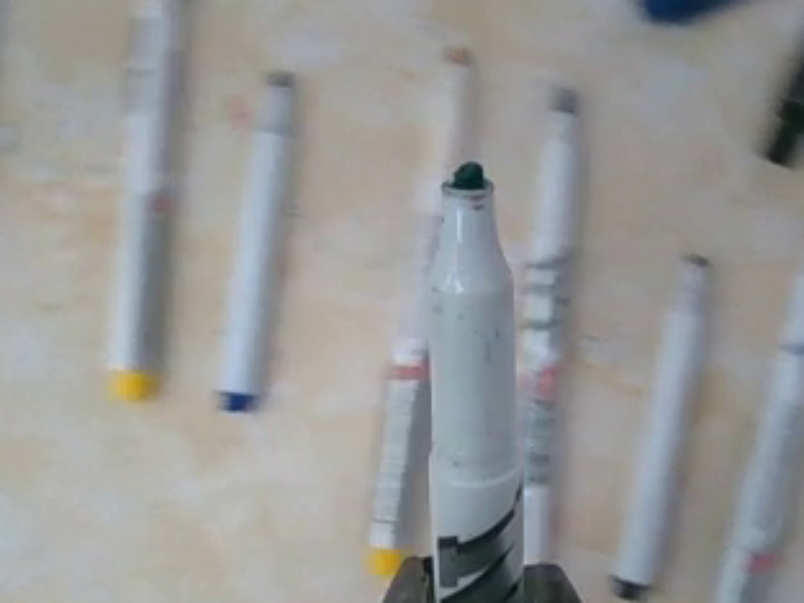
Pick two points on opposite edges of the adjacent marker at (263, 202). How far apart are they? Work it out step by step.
True span ~ 8.8 cm
Endpoints: (238, 412), (279, 74)
Apparent span = sqrt((279 - 238)**2 + (412 - 74)**2) = 340 px
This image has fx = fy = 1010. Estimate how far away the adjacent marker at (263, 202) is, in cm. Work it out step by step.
Distance = focal length * true span / apparent span = 1010 * 8.8 / 340 = 26.1 cm
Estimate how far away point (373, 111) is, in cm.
25.7
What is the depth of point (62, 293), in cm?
27.0
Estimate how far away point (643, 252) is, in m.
0.250
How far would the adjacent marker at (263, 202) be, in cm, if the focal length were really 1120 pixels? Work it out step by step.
Distance = focal length * true span / apparent span = 1120 * 8.8 / 340 = 29.0 cm
